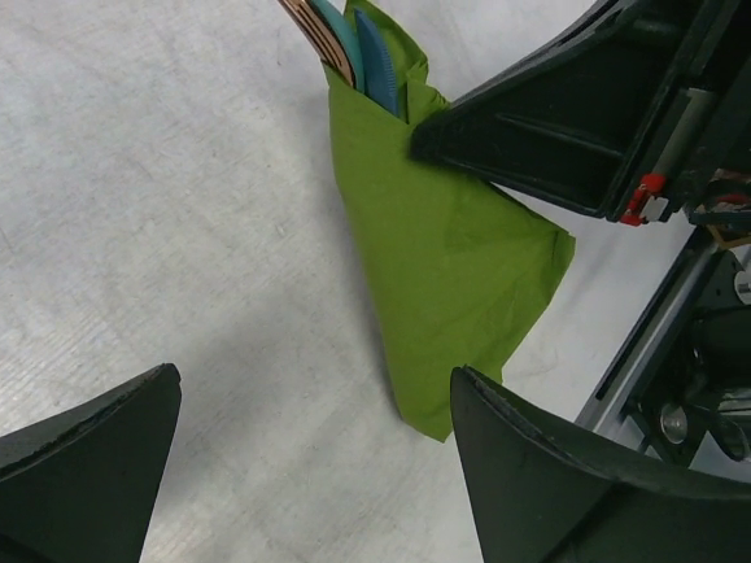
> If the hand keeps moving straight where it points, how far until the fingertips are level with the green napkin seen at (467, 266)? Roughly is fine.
8 cm
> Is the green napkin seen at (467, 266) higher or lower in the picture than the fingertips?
higher
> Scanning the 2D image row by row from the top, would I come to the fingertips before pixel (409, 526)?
yes
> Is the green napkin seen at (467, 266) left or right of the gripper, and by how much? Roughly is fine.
6 cm right
